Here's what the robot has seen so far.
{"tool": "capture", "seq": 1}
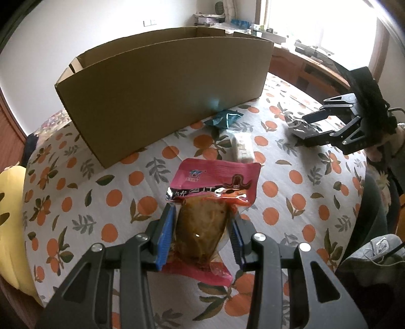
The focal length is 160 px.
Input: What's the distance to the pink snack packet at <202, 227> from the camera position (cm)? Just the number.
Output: 9.6
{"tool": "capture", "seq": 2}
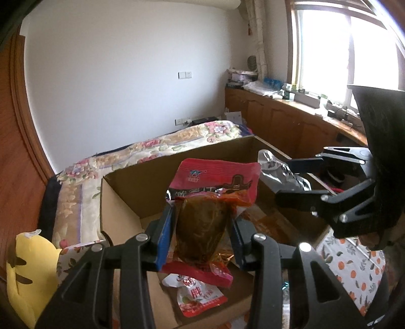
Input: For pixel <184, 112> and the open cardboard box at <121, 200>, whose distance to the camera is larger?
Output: pixel <184, 112>
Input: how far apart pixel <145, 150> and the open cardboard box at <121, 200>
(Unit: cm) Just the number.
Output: 82.3
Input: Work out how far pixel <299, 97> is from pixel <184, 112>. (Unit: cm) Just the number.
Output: 142.1
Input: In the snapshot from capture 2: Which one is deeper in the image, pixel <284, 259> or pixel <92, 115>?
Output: pixel <92, 115>
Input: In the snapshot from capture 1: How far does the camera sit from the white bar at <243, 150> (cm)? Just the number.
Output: 17.0
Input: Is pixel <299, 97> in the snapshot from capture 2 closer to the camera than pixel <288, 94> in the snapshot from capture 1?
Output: no
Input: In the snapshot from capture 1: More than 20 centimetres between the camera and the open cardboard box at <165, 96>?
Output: no
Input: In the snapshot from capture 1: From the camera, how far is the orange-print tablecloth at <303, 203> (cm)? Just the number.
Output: 14.9
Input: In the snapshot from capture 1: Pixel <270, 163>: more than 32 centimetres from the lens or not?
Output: no
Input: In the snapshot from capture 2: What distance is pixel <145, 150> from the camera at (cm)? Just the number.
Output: 101.1
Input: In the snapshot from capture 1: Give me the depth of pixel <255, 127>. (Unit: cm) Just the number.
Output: 21.7
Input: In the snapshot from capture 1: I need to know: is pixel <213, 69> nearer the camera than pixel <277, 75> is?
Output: yes
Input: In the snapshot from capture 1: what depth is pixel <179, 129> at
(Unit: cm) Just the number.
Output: 20.6
